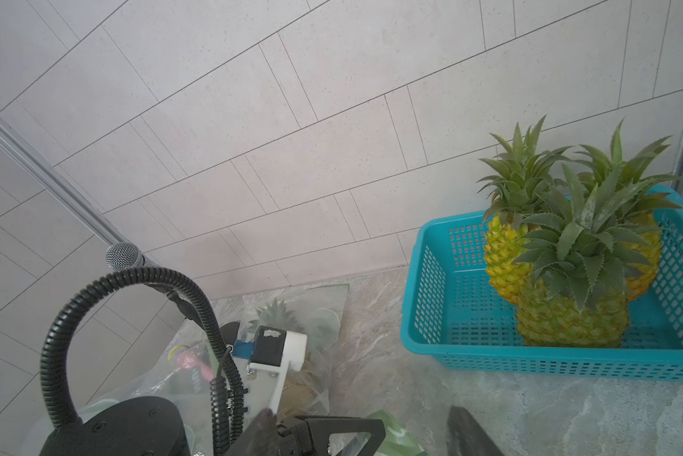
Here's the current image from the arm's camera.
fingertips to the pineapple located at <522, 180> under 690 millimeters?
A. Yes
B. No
A
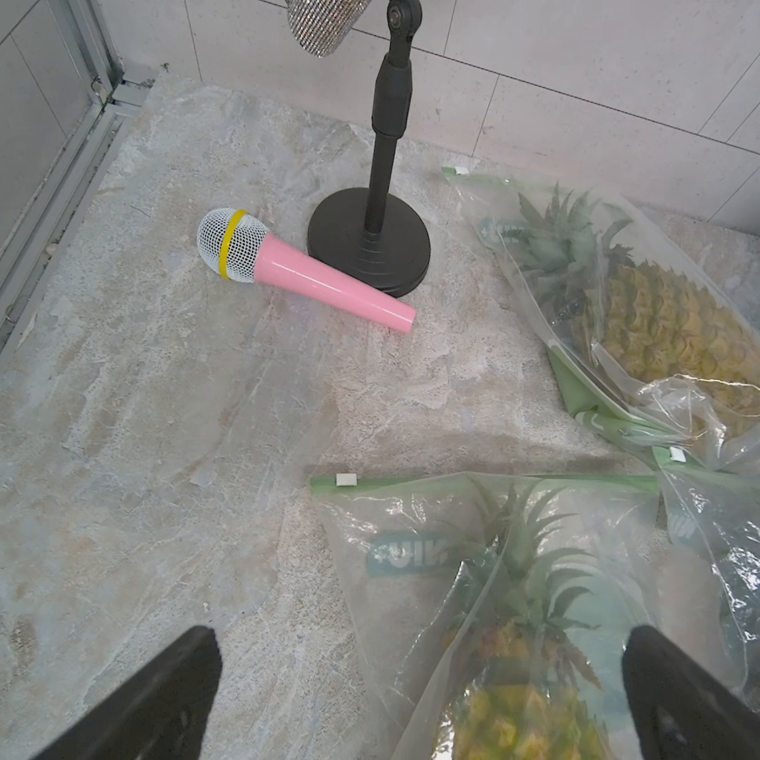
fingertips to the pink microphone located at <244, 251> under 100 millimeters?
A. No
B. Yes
A
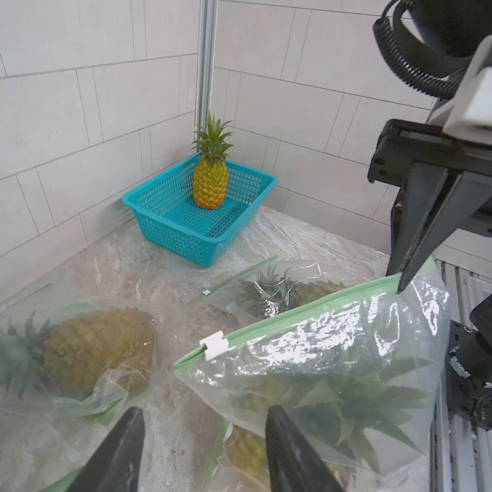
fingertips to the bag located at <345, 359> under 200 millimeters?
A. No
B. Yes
B
